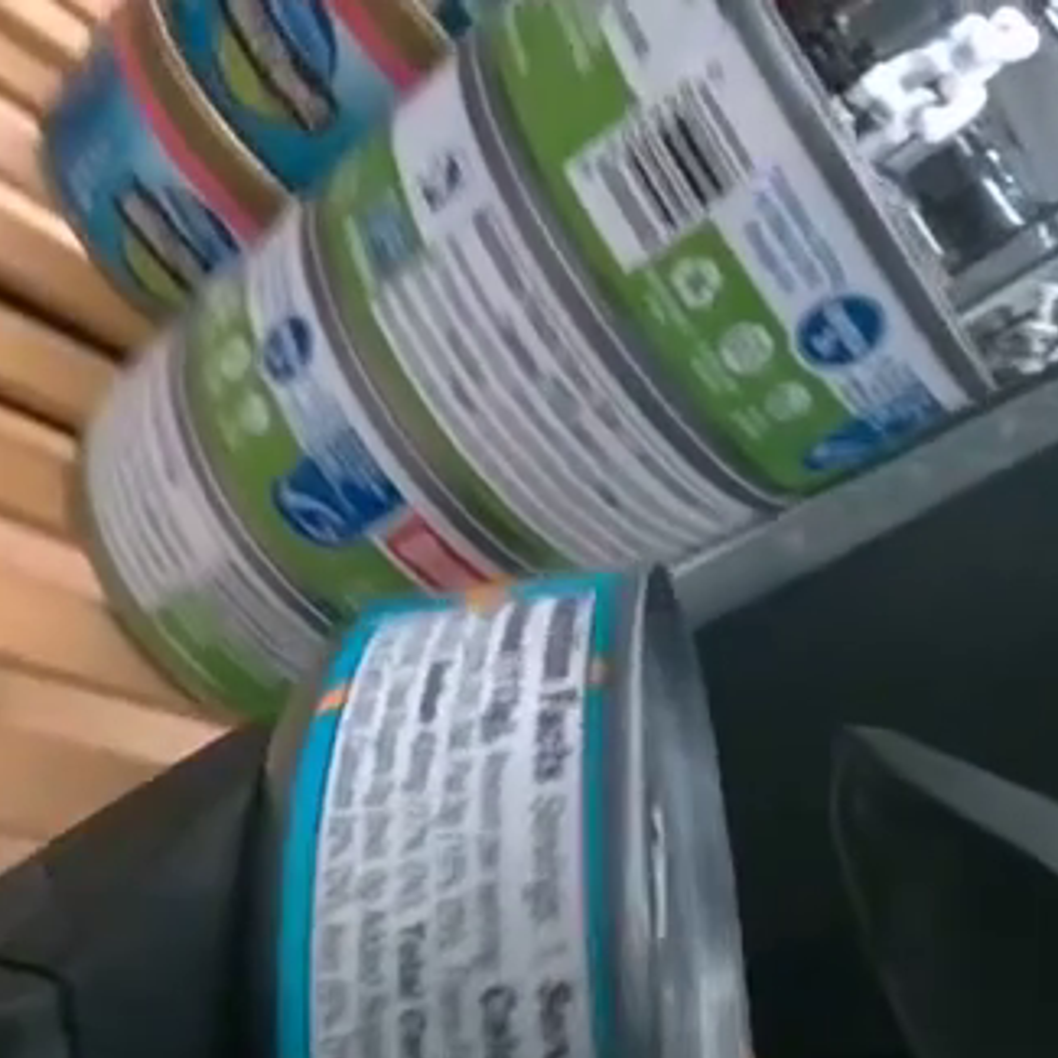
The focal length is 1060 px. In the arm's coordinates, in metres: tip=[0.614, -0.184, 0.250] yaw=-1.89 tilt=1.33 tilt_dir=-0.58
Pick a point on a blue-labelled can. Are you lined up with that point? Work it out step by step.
Blue-labelled can: pixel (499, 880)
Where the gripper would land if it went straight down: (140, 1024)
Gap right in the image ~ -0.017 m (measured parallel to the ground, though from here the point appears right of the landing spot)
Gap up in the image ~ -0.023 m (measured parallel to the ground, though from here the point appears above the landing spot)
Image right, in the arm's axes = (cos(yaw), sin(yaw)) = (cos(-1.89), sin(-1.89)) = (-0.314, -0.949)
Image up, in the arm's axes = (-sin(yaw), cos(yaw)) = (0.949, -0.314)
Move = gap right * image right + gap up * image up = -0.017 * (-0.314, -0.949) + (-0.023) * (0.949, -0.314) = (-0.016, 0.023) m
Goal = tip + move = (0.614, -0.184) + (-0.016, 0.023) = (0.598, -0.161) m
Distance to move = sqrt((-0.016)**2 + 0.023**2) = 0.028 m
Lined up (within 0.02 m)? 0.028 >= 0.02, so no
